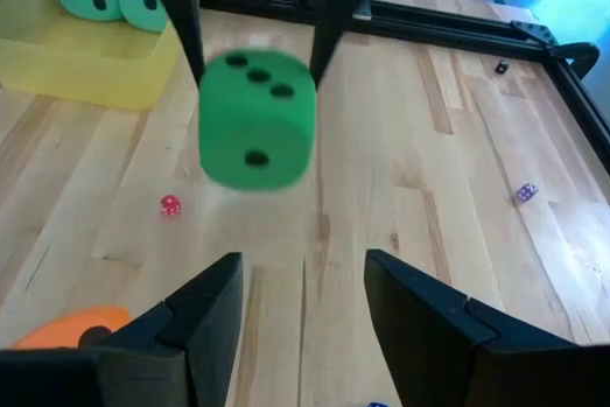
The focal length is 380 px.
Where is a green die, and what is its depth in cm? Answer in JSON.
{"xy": [258, 89], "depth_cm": 24.5}
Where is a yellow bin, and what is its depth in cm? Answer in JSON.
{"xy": [53, 54], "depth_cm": 35.3}
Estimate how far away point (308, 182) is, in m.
0.379
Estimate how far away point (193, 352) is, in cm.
6.2
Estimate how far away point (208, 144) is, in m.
0.254
